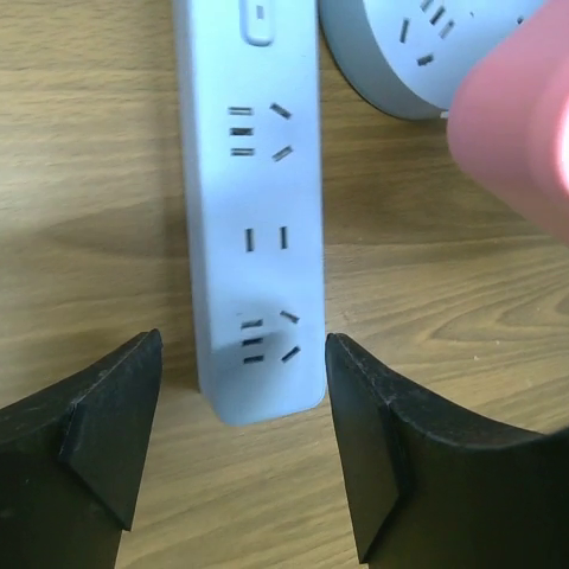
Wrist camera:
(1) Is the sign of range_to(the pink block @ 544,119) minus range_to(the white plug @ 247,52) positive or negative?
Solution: negative
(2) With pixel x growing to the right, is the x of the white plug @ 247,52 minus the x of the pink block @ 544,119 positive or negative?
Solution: negative
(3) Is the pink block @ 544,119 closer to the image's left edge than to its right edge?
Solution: no
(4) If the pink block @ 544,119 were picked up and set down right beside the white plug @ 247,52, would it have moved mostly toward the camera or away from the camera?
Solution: away from the camera
